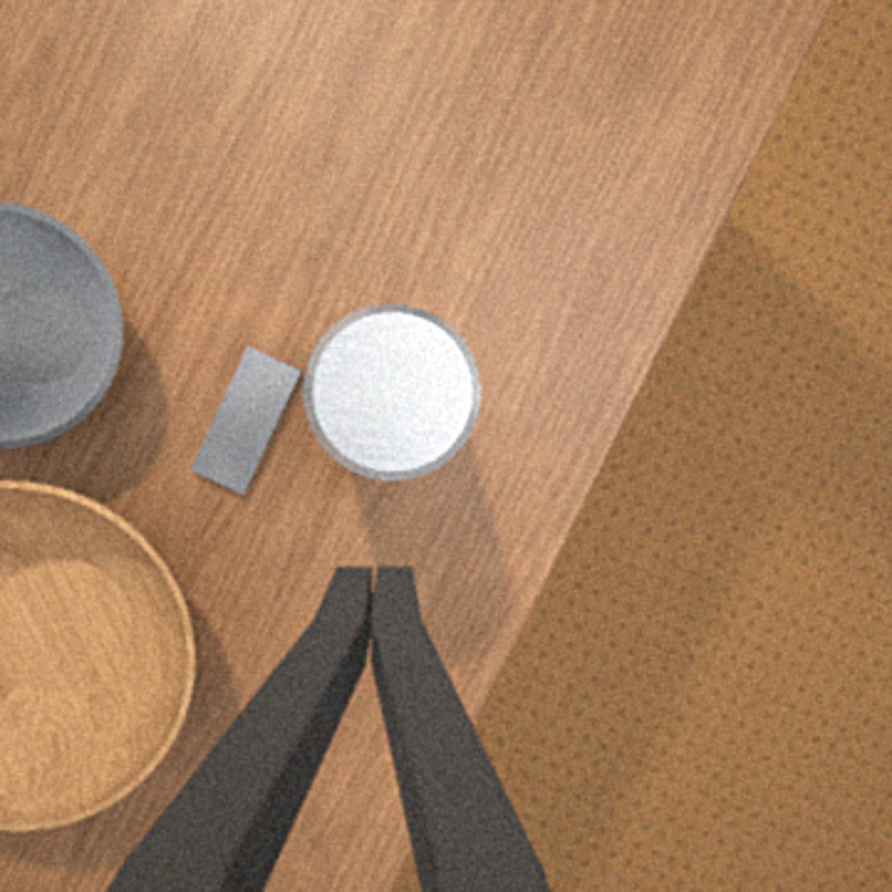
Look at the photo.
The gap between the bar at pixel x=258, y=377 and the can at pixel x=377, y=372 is 0.7 in.
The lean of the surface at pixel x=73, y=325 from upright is 89°.
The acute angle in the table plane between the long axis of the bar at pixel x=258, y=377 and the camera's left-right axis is 64°.
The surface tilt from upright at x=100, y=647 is 90°.
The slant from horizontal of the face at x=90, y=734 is 38°.
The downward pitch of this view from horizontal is 85°.
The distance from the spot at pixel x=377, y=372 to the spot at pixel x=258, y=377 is 5.3 in.
